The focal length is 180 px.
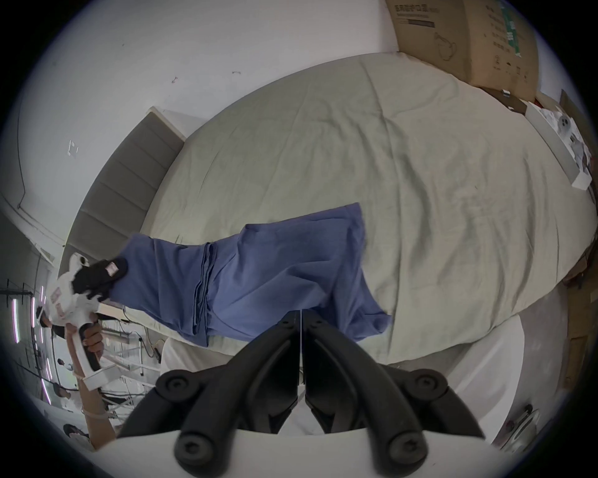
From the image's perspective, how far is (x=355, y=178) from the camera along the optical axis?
251mm

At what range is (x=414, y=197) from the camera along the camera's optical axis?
20.0cm

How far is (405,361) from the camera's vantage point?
0.14m

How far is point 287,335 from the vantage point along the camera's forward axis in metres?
0.08

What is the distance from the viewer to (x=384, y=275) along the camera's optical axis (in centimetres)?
18.4

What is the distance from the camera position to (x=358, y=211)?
224mm

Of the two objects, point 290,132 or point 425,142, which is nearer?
point 425,142

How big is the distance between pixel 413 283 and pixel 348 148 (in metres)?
0.24

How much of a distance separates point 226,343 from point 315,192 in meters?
0.27

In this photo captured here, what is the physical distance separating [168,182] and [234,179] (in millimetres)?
568

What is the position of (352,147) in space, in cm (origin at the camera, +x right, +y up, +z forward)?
(9.4, 16.2, 27.8)

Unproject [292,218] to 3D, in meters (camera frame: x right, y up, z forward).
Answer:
(-0.010, 0.031, 0.263)

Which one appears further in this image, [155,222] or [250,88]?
[250,88]

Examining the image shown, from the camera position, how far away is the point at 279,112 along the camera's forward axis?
1.494ft

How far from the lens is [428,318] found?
5.78 inches

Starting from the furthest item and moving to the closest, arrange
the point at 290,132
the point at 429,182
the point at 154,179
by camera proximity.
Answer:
the point at 154,179, the point at 290,132, the point at 429,182

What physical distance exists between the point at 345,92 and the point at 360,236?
0.45m

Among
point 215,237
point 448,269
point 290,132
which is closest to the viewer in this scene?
point 448,269

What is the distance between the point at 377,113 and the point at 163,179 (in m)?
1.05

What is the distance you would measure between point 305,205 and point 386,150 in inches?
6.60

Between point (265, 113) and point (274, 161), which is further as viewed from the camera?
point (265, 113)

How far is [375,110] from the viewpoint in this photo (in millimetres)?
298

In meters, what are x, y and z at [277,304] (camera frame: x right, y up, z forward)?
(-0.023, -0.067, 0.173)
